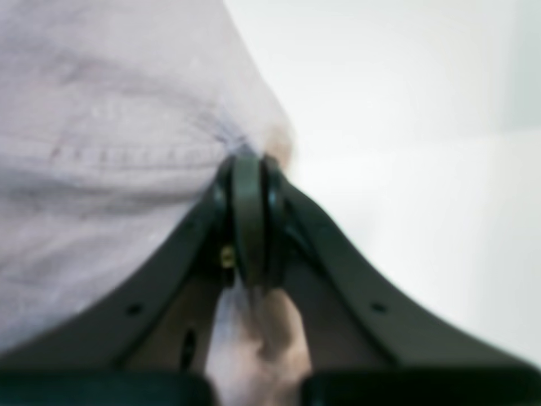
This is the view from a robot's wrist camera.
Input: Depth check: is the spot at pixel x=477, y=189 in front of the spot at pixel x=73, y=298 from the camera's point of view? Write 1 for yes and 0 for no.
Output: 0
Input: So how far away from us is the spot at pixel x=68, y=87 in this picture in mm? Reply in plain English.
Output: The spot at pixel x=68, y=87 sits 121 millimeters from the camera.
Input: how far away is the spot at pixel x=319, y=158 from the camera in this shot
Answer in mm. Reply in plain English.
Output: The distance between the lens and the spot at pixel x=319, y=158 is 135 millimeters.
Input: camera to the spot at pixel x=173, y=165 distance pls
Answer in mm. Reply in plain English.
Output: Looking through the camera, the spot at pixel x=173, y=165 is about 121 millimeters away.
Input: Looking at this photo, what's the depth of the spot at pixel x=377, y=175 in mm? Reply in plain English.
Output: The camera's distance to the spot at pixel x=377, y=175 comes out to 137 millimeters.
Input: What's the 3D distance the spot at pixel x=377, y=175 to the spot at pixel x=73, y=298 in mm? Reply in plain English.
Output: Taking depth into account, the spot at pixel x=377, y=175 and the spot at pixel x=73, y=298 are 136 millimeters apart.
